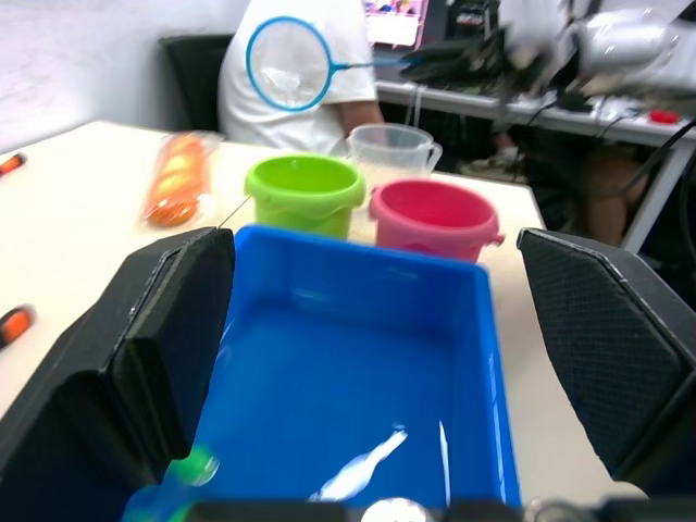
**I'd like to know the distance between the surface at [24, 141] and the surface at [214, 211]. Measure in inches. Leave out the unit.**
16.0

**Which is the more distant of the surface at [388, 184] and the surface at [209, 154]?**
surface at [209, 154]

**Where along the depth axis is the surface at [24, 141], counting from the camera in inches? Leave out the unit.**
26.5

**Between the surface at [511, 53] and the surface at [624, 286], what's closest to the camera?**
surface at [624, 286]

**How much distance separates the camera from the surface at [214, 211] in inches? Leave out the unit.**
20.3

